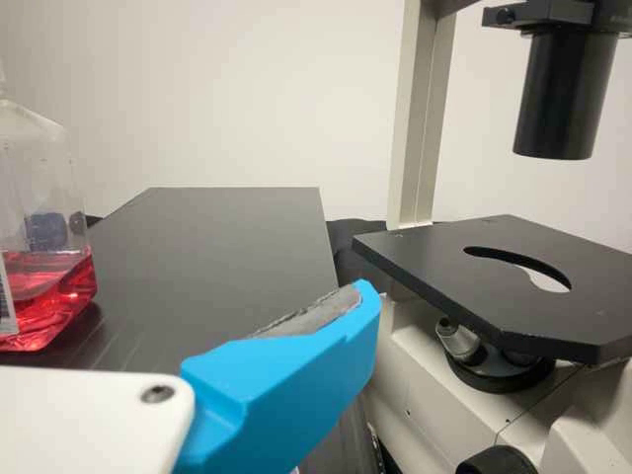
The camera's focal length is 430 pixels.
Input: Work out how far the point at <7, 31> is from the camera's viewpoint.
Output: Around 90.9 cm.
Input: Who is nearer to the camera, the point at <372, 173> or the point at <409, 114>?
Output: The point at <409, 114>.
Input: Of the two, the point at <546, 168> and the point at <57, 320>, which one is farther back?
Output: The point at <546, 168>.
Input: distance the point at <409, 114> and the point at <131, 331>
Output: Around 27.7 cm.
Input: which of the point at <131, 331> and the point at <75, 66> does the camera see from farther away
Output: The point at <75, 66>.
